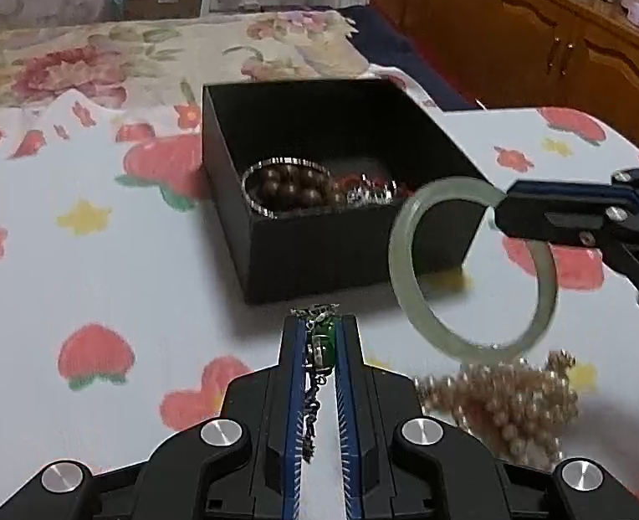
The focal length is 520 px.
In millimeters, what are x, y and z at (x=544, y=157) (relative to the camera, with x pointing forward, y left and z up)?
(402, -192, 83)

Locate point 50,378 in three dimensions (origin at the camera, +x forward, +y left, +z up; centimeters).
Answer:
(20.2, 11.8, -5.5)

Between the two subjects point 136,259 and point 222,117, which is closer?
point 136,259

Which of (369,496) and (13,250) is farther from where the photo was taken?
(13,250)

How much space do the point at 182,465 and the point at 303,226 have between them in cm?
15.5

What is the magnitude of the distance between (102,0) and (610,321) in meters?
2.076

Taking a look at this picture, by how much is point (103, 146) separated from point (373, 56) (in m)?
1.044

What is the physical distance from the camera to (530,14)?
142.6 cm

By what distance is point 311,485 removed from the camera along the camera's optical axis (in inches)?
7.51

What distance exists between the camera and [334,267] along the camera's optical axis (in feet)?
0.819

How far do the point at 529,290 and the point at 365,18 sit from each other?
1346mm

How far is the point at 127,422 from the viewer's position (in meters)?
0.196

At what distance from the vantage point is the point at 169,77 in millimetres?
1029

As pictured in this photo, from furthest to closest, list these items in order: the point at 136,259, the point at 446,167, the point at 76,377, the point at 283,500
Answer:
1. the point at 446,167
2. the point at 136,259
3. the point at 76,377
4. the point at 283,500

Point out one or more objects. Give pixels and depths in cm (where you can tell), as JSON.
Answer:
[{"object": "jade bangle", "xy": [468, 267]}, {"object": "strawberry cloth", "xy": [4, 271], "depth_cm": 23.8}, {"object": "black box", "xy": [339, 204]}, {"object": "green-stone chain", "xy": [319, 352]}]

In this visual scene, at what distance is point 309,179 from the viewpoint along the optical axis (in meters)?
0.305

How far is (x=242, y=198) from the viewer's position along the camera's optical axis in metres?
0.221

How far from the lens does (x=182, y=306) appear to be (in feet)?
0.803
